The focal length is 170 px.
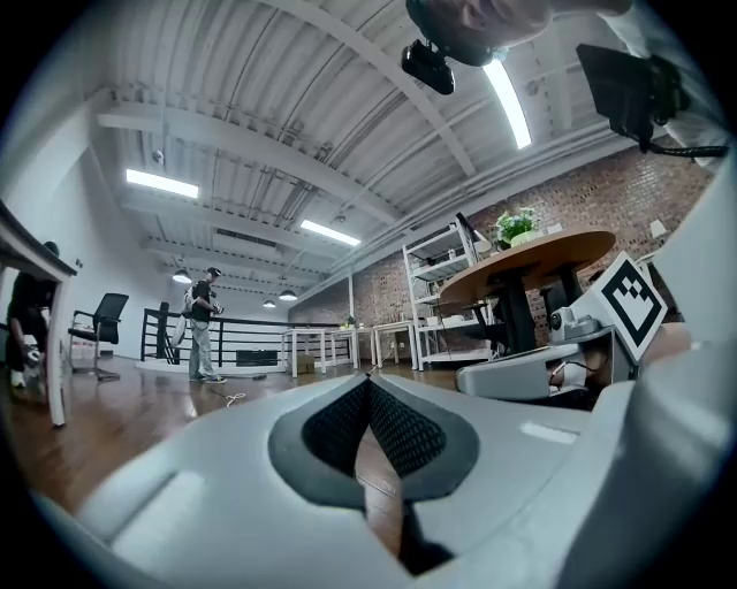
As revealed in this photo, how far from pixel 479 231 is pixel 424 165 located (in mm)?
1400

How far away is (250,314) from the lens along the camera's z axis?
5501mm

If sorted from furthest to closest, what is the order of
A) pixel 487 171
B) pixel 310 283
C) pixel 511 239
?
pixel 310 283
pixel 487 171
pixel 511 239

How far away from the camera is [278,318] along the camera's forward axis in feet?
20.353

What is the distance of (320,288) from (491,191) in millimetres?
5463

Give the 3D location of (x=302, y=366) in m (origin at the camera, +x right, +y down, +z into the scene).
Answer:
(-1.164, 1.370, 2.842)

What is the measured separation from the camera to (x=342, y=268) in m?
5.149

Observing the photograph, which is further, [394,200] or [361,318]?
[361,318]

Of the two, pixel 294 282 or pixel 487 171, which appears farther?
pixel 294 282

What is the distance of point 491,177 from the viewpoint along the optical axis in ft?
6.749

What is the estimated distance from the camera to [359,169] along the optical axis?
7.899ft

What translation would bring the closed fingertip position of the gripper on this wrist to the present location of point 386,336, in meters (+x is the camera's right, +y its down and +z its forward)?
(0.401, 0.960, 3.564)

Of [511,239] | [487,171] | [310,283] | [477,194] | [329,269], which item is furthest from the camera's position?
[310,283]

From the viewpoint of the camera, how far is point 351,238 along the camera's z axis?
10.720ft

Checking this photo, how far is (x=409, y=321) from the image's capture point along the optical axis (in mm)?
2644

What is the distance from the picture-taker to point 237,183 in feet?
7.280

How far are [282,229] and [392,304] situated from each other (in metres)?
2.954

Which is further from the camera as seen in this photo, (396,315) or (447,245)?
(396,315)

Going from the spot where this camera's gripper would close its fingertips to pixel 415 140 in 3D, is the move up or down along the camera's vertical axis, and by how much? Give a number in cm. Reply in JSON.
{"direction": "up", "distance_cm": 215.4}

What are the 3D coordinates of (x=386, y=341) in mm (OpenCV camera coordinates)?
(408, 1113, 3656)

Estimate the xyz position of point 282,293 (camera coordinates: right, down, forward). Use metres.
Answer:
(-2.576, 0.122, 4.962)

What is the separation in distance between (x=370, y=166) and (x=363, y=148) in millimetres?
325

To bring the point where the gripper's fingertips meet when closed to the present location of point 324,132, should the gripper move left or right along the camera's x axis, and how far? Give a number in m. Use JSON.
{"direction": "left", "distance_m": 0.574}

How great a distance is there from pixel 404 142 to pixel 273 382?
3779 mm

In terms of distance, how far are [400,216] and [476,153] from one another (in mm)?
1776

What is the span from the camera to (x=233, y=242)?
10.558ft

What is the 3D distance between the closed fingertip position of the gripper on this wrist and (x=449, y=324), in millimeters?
2405
